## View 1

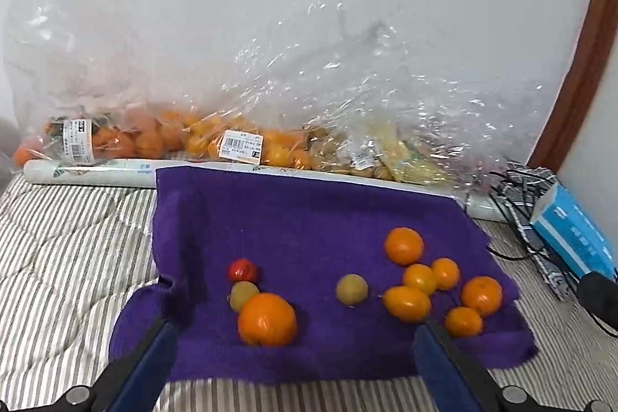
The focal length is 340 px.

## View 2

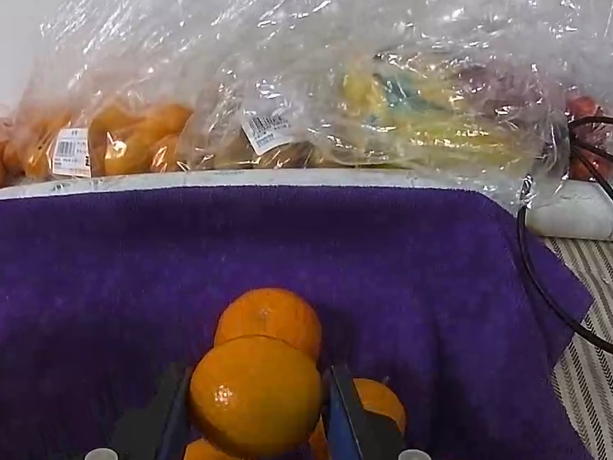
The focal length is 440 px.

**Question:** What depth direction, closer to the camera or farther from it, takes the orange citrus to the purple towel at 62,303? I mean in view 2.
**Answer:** Farther

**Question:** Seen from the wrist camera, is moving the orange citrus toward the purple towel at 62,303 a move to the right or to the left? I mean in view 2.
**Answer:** Left

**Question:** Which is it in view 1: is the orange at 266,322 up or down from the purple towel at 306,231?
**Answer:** Down

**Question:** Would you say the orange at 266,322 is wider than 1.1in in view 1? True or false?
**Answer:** True

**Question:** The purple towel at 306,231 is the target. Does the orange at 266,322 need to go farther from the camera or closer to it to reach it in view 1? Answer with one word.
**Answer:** Farther

